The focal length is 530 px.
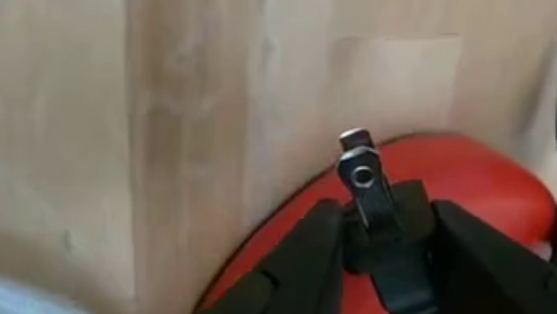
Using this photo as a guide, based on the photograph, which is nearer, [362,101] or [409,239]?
[409,239]

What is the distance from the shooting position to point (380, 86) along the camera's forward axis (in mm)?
146

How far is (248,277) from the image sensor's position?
2.92 inches

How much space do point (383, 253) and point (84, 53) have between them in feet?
0.221

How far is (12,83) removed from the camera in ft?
0.324

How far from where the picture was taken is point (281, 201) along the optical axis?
0.144 m

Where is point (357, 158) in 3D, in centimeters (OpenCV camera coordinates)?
(1.5, 0.0, 9.9)

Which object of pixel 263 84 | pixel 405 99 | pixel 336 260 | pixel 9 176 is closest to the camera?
pixel 336 260

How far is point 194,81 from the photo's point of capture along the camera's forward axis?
0.116 meters

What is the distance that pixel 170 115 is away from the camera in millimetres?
117

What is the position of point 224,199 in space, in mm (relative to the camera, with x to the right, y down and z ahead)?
(-13, 10, 134)

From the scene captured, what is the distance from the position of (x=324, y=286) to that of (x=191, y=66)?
62 mm

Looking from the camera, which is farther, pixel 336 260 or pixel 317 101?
pixel 317 101

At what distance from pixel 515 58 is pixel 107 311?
0.478 ft

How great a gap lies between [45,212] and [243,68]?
0.050 meters

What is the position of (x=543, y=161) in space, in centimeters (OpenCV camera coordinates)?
(11.2, 0.2, 21.4)

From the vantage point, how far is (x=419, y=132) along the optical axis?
16.2 cm

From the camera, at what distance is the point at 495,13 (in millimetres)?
159

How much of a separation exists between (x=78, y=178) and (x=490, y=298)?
0.268 feet

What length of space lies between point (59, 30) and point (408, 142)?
0.095m

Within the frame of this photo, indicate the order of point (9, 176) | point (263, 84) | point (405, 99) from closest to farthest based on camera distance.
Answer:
1. point (9, 176)
2. point (263, 84)
3. point (405, 99)

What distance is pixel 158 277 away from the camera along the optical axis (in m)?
0.133
